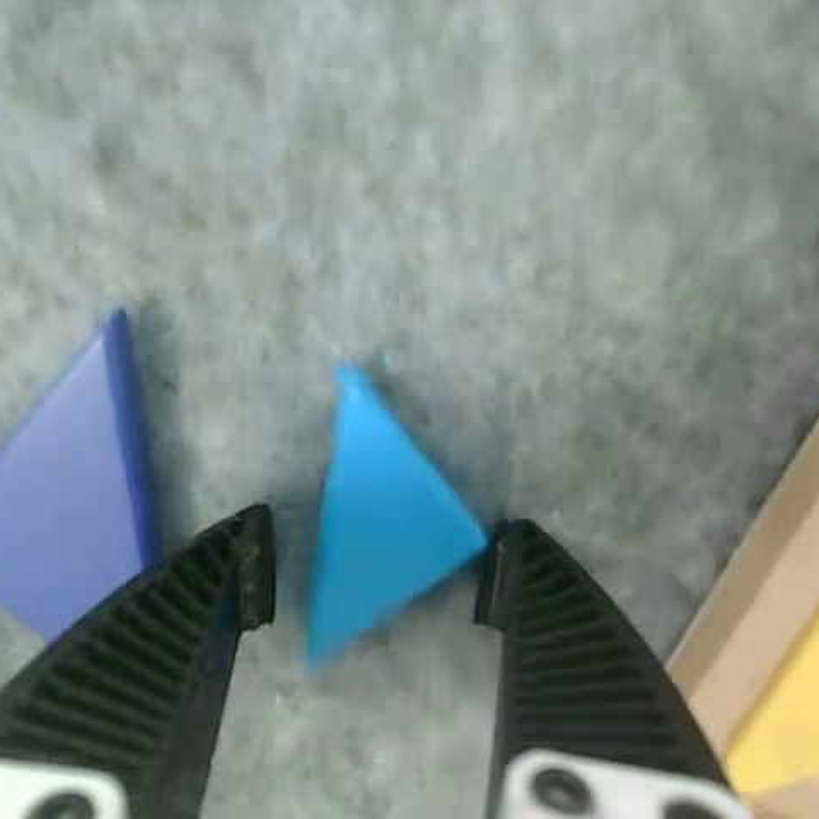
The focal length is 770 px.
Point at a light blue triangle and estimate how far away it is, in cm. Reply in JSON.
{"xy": [389, 514], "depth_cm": 12.3}
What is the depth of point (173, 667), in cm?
9.3
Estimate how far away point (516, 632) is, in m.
0.097
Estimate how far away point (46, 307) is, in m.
0.130
